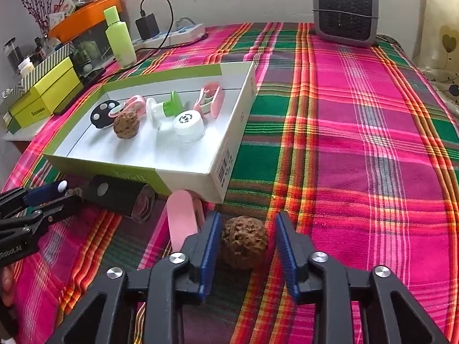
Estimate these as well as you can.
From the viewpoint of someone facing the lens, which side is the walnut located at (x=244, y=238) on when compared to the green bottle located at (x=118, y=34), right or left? Left.
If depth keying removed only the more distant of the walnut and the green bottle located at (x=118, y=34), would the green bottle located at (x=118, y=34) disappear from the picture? Yes.
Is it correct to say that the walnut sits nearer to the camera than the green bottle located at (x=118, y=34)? Yes.
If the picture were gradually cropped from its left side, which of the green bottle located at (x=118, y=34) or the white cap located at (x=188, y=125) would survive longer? The white cap.
